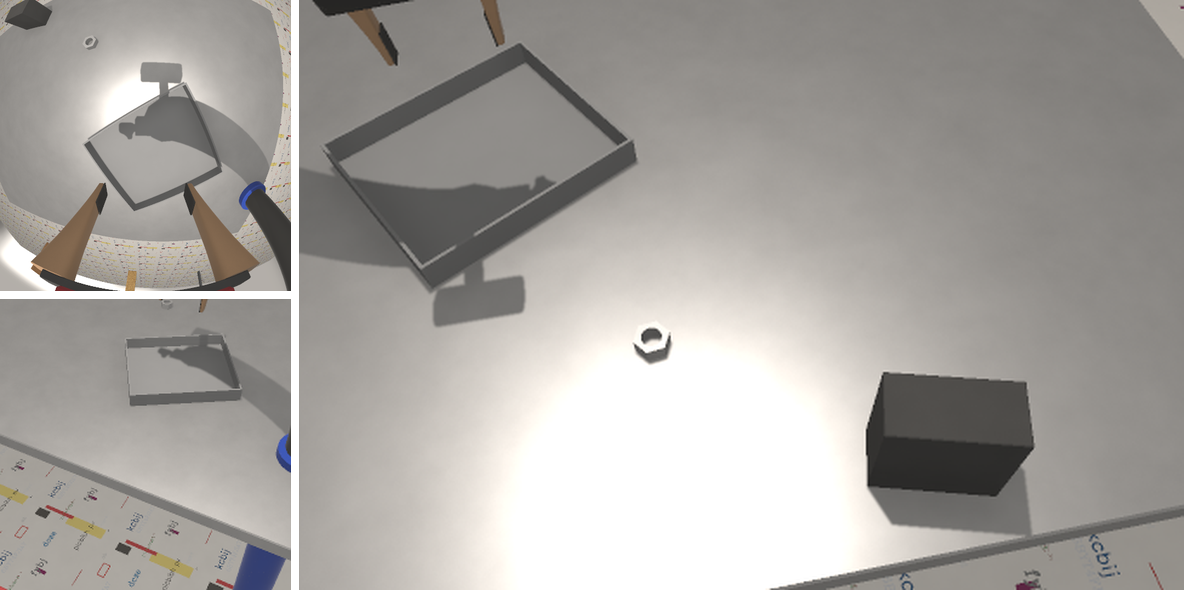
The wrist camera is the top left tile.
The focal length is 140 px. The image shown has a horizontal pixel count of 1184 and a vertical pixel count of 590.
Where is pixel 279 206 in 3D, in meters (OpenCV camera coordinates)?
(1.936, 0.882, 1.150)

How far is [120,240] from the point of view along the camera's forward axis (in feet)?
4.562

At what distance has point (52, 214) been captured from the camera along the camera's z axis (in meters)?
0.370

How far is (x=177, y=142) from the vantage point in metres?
0.257

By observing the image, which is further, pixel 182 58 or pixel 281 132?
pixel 281 132

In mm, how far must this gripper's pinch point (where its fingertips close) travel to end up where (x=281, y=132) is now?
1524

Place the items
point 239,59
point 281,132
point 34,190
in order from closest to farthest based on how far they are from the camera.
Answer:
point 239,59, point 34,190, point 281,132

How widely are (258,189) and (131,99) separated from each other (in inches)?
15.09

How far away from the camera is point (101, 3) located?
0.170m

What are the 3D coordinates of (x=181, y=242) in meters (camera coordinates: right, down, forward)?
(0.445, 1.201, 1.348)

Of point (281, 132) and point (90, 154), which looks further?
point (281, 132)

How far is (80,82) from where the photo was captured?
0.763ft

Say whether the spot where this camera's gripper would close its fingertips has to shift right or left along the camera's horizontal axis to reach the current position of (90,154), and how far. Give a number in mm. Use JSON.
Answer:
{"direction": "left", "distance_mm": 106}

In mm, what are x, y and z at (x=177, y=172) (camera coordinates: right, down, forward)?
(68, 56, 277)

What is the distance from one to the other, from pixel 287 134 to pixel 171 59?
1542 mm

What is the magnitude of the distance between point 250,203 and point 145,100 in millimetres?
355

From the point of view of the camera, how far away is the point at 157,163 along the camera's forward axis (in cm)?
27.3

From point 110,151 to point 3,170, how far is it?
51.8 cm

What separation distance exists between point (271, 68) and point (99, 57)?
1.276 ft

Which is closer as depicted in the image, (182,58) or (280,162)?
(182,58)

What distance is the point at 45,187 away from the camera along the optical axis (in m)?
0.328

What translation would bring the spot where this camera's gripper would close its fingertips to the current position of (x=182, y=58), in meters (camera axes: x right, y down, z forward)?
(0.067, -0.202, 0.082)

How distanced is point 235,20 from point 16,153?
698 mm

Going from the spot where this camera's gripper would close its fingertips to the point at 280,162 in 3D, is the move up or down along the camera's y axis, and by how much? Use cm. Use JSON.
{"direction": "down", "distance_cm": 14.3}

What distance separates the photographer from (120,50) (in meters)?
0.210

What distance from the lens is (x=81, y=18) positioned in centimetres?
18.3

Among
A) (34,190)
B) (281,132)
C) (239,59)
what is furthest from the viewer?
(281,132)
